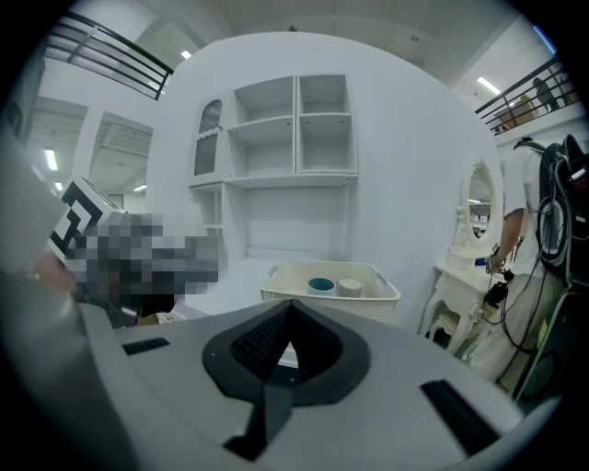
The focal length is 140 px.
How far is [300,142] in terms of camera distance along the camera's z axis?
2.045 ft

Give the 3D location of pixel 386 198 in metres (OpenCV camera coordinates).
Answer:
(0.540, -0.205, 0.720)

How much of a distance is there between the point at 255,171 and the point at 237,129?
0.300 metres

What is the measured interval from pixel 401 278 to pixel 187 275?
3.609ft

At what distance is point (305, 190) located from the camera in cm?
86.3

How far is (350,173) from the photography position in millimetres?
573

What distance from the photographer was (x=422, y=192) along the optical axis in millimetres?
662

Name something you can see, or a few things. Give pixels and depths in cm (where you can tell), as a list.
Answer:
- blue cup [320, 285]: 41.5 cm
- basket [370, 295]

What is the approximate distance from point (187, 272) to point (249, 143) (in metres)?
0.997

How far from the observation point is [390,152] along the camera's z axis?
2.140 ft

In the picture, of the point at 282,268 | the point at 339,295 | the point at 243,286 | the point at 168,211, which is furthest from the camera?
the point at 168,211

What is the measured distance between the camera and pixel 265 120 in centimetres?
60.6

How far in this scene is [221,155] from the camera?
662 mm

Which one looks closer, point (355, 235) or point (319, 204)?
point (355, 235)

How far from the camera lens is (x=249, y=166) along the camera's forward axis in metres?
0.902

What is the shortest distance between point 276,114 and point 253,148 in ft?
0.977

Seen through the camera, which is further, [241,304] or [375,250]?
[375,250]

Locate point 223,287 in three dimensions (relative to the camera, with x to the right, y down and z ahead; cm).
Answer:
(-32.3, 24.5, 56.2)
